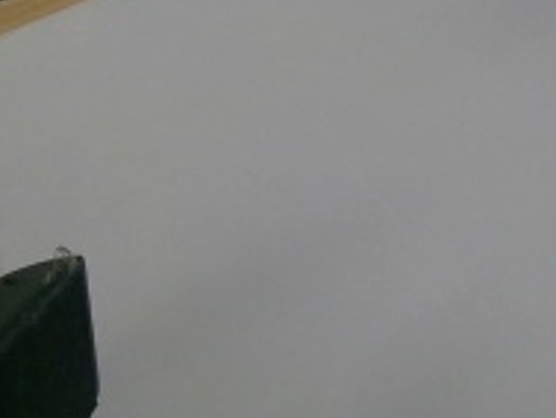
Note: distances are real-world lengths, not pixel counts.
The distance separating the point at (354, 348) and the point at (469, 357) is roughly 0.033 m.
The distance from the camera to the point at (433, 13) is 0.306 m.
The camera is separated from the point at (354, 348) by 0.187 m.
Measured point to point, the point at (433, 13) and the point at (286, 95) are 0.088 m apart.
